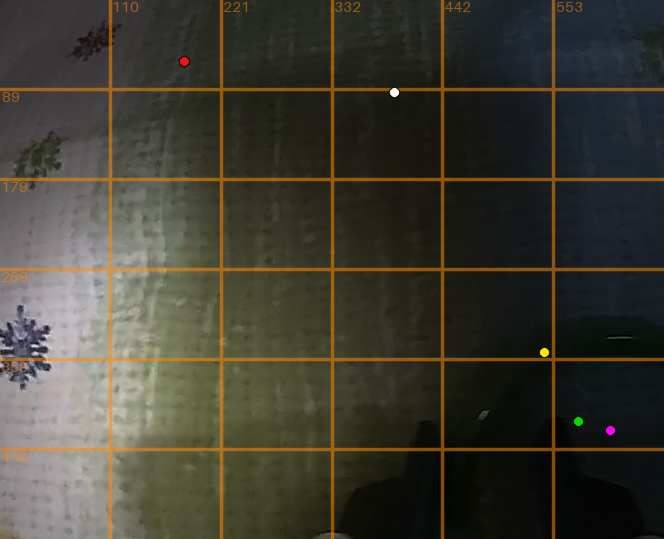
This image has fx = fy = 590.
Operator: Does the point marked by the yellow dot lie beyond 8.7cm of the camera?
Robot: yep
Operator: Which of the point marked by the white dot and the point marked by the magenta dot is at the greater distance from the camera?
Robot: the point marked by the white dot
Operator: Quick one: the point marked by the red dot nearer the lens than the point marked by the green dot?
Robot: nope
